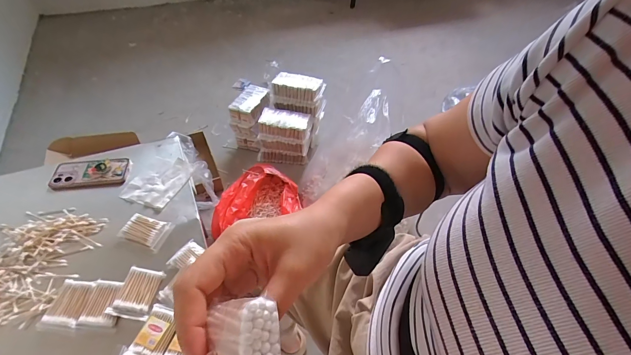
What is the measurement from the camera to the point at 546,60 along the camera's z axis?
0.195 m

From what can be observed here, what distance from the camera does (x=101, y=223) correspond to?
2.153ft

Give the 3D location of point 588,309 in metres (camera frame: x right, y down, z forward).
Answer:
(0.143, 0.069, 0.162)

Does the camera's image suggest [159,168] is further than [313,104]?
No

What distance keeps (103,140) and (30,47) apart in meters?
1.200

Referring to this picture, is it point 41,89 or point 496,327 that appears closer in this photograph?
point 496,327

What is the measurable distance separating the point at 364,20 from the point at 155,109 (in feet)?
5.479

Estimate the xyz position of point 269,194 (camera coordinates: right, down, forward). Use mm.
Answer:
(-182, 69, 1224)

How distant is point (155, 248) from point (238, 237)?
0.513 meters

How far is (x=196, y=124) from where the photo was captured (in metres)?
1.556

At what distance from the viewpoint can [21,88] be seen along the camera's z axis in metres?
1.667

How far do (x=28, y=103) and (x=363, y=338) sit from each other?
6.518ft

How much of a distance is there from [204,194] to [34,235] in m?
0.643

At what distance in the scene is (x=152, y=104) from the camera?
166.9 centimetres

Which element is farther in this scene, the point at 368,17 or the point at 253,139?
the point at 368,17

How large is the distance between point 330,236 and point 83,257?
602mm

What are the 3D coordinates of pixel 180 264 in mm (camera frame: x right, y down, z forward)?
(-258, 168, 593)

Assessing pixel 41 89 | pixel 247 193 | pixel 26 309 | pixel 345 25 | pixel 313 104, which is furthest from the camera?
pixel 345 25

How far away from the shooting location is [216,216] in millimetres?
1136

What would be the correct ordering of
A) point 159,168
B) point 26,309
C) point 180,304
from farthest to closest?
point 159,168, point 26,309, point 180,304

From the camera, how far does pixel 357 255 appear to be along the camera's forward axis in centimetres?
32.1

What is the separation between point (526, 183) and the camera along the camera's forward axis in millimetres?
194

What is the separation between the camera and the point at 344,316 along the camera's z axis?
476mm
